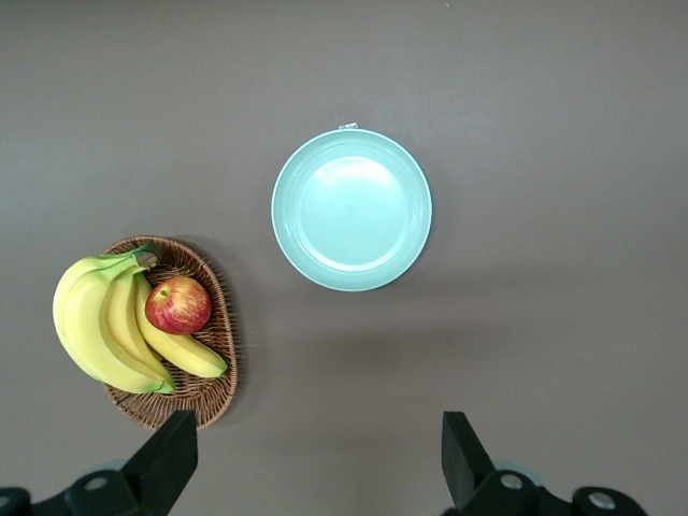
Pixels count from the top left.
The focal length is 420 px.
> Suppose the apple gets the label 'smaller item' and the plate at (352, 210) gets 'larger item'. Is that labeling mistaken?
no
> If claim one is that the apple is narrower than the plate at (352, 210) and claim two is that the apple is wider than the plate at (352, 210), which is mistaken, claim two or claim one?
claim two
